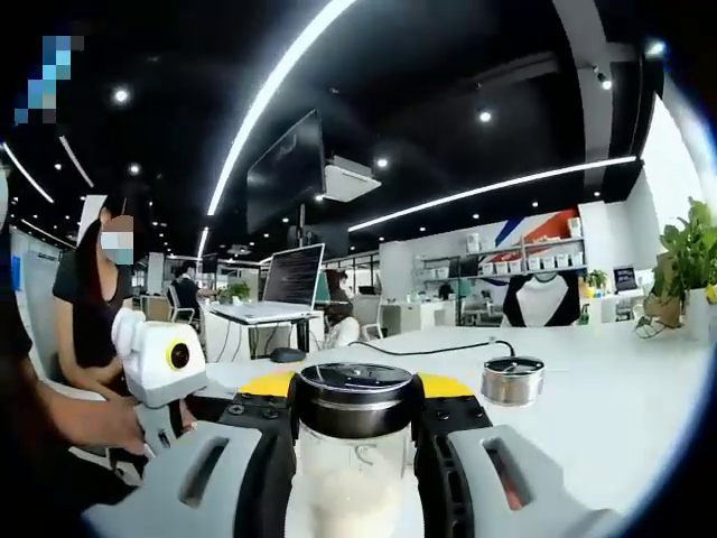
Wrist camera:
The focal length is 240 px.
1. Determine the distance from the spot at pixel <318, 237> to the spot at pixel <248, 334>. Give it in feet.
Straight line: 3.5 feet.
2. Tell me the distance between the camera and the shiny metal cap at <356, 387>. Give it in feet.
It's 0.3 feet away.
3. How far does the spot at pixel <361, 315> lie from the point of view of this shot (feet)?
It's roughly 9.3 feet from the lens.
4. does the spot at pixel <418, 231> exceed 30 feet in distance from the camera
no
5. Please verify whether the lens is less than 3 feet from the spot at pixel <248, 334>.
no
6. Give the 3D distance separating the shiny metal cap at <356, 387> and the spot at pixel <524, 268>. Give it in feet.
approx 16.4 feet
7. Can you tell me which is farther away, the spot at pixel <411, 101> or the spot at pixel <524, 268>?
The more distant is the spot at pixel <524, 268>.
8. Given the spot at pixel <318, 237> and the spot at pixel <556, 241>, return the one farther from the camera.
The spot at pixel <556, 241> is the more distant one.
